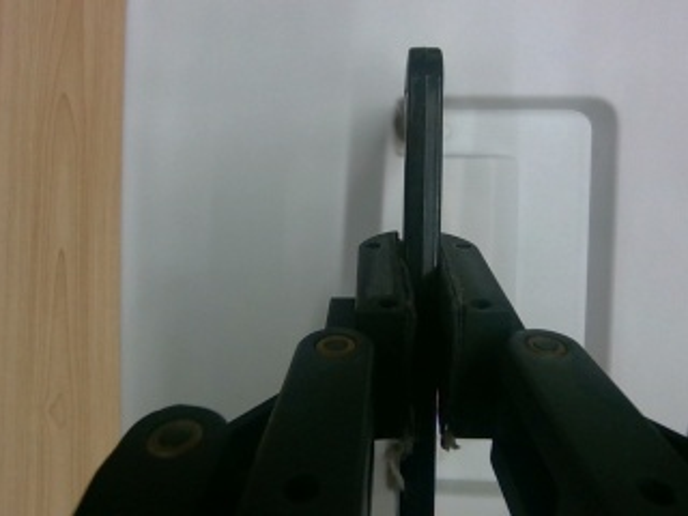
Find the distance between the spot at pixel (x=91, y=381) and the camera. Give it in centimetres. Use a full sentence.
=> The spot at pixel (x=91, y=381) has a depth from the camera of 30.5 cm.
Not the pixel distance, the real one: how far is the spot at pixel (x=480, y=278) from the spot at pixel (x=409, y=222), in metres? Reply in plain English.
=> Straight-line distance, the spot at pixel (x=480, y=278) to the spot at pixel (x=409, y=222): 0.019 m.
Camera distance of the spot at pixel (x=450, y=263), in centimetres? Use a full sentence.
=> From the lens, the spot at pixel (x=450, y=263) is about 9.5 cm away.
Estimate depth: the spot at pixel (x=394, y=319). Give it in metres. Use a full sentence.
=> The spot at pixel (x=394, y=319) is at a depth of 0.080 m.
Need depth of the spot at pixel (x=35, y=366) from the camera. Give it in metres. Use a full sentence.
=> The spot at pixel (x=35, y=366) is at a depth of 0.311 m.
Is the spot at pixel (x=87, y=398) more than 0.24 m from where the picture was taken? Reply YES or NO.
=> YES
